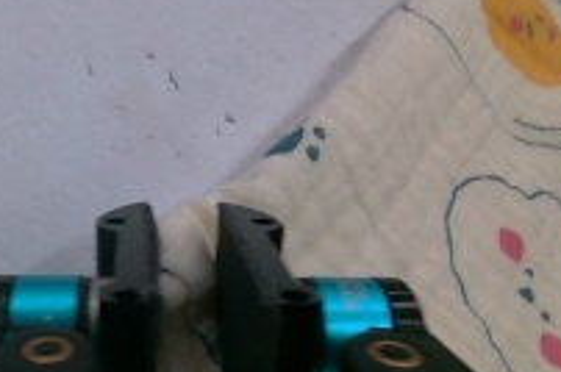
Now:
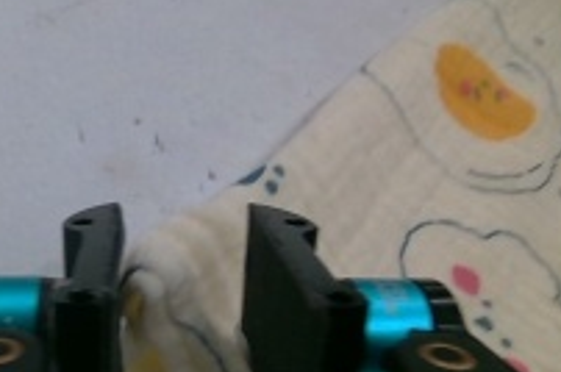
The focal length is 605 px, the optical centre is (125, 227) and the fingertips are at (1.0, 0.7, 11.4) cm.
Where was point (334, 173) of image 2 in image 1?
[380, 127]
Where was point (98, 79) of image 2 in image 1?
[108, 7]
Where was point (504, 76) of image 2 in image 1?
[556, 13]
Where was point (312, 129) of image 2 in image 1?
[352, 78]
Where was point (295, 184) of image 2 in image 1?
[337, 147]
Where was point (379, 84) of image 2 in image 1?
[425, 20]
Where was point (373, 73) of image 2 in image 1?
[416, 9]
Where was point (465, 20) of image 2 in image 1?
out of view
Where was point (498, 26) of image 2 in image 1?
out of view
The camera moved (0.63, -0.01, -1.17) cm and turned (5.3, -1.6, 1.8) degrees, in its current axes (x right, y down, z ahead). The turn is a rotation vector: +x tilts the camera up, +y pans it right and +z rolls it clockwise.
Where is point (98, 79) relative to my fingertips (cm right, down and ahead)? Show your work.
In image 1: (108, 7)
Lens distortion: small
Without the rotation = (108, 7) rotated by (-5.3, 1.6, -1.8) degrees = (119, 69)
Parallax in x = 119 - 98 = 21 px
Pixels from centre = 119 - 125 = -6 px
Depth = (focal length × move right - pixels from centre × move ahead) / parallax = (605 × 0.63 - (-6) × (-1.17)) / 21 = (381.15 - 7.02) / 21 = 374.13 / 21 = 17.8 cm
Right of the camera = (x - centre x) × depth / focal length = (98 - 125) × 17.8 / 605 = -0.8 cm
Down from the camera = (y - centre y) × depth / focal length = (79 - 227) × 17.8 / 605 = -4.4 cm
Offset = (right, down, depth) - fingertips = (-0.8, -4.4, 17.8) - (1.0, 0.7, 11.4) = (-1.8, -5.1, 6.4) cm
Would closing now pinch that exact spot? no
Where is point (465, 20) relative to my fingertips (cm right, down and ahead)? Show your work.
In image 1: out of view, so can't triangulate
Depth ≈ 20.7 cm
Right of the camera = (x - centre x) × depth / focal length = (465 - 125) × 20.7 / 605 = 11.6 cm
Down from the camera = (y - centre y) × depth / focal length = (20 - 227) × 20.7 / 605 = -7.1 cm
Offset = (right, down, depth) - fingertips = (11.6, -7.1, 20.7) - (1.0, 0.7, 11.4) = (10.6, -7.8, 9.3) cm
Would closing now pinch that exact spot? no
